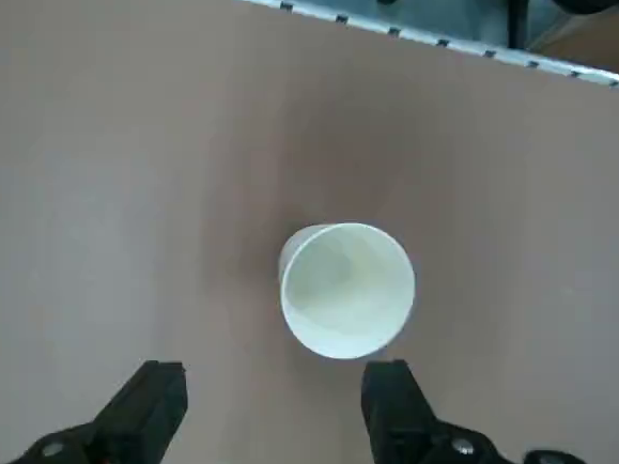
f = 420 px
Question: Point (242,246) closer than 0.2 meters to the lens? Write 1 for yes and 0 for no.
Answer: 0

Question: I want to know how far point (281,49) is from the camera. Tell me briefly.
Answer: Estimated at 0.289 meters.

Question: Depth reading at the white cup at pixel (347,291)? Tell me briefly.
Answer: Estimated at 0.302 meters.

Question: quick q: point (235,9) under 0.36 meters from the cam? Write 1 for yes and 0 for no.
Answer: 1

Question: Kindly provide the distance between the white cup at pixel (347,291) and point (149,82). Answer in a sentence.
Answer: I'd say 0.198 meters.

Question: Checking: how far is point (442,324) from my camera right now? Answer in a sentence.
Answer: The depth is 0.340 meters.

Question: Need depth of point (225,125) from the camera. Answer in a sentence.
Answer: It's roughly 0.287 meters from the lens.

